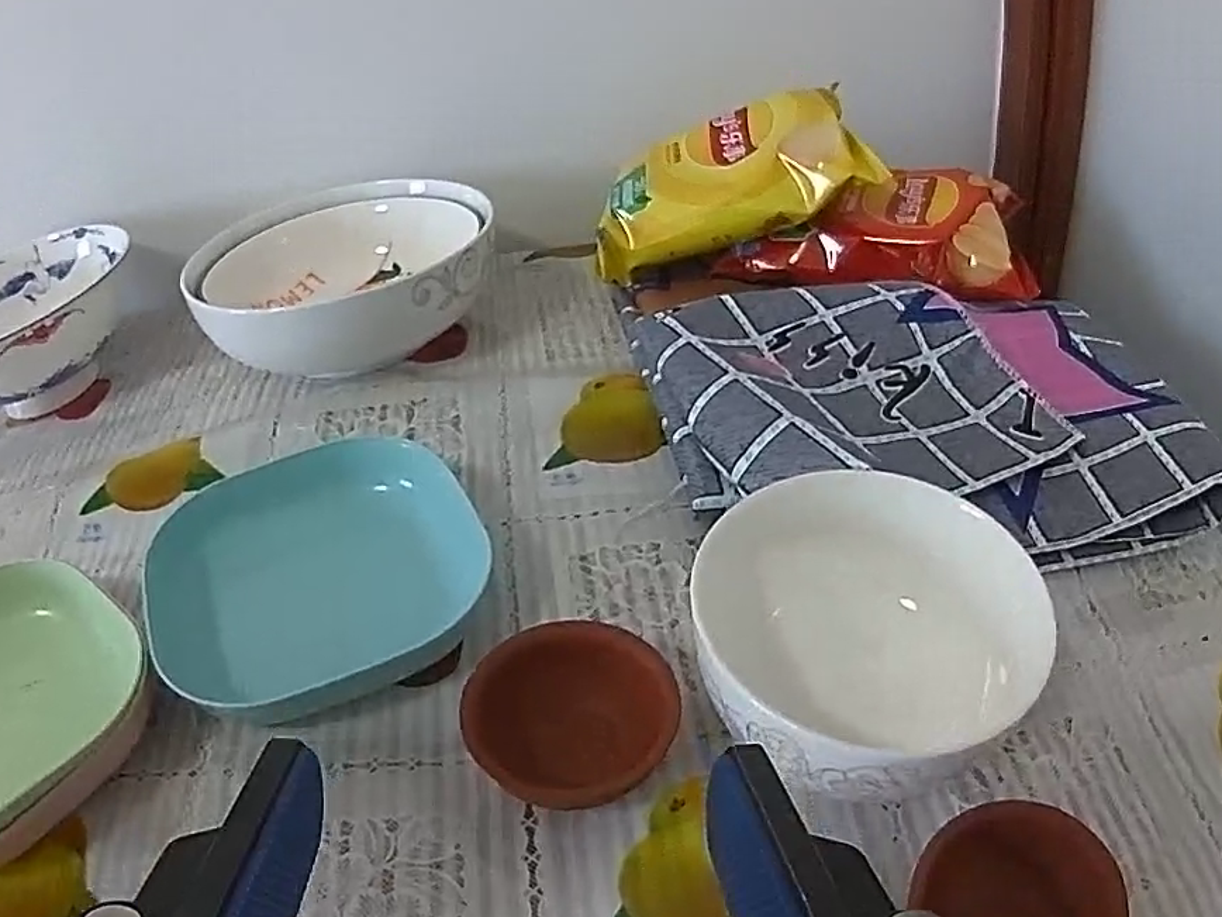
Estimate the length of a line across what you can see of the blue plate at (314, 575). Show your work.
Actual span: about 14.4 cm
Edges: (148, 638), (480, 521)
Apparent span = sqrt((480 - 148)^2 + (638 - 521)^2) = 352 px
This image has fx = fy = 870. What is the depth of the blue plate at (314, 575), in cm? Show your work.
Distance from the camera = focal length * actual span / apparent span = 870 * 14.4 / 352 = 35.6 cm
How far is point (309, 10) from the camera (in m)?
0.50
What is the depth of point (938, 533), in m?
0.28
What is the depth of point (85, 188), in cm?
55.8
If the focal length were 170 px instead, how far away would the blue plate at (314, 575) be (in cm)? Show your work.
Distance from the camera = focal length * actual span / apparent span = 170 * 14.4 / 352 = 7.0 cm
